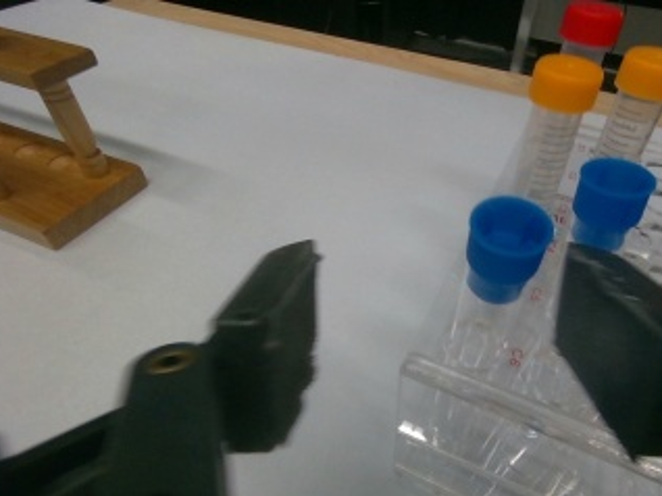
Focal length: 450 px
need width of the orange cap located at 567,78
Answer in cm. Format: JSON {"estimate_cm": 1.9}
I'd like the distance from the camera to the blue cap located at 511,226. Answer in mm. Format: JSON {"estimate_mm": 93}
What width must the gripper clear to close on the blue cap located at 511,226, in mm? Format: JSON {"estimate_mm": 14}
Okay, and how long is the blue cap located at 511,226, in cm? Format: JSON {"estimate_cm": 2.3}
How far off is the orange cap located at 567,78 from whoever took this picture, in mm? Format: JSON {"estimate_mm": 134}
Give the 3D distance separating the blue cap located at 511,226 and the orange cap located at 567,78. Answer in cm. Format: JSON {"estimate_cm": 6.7}
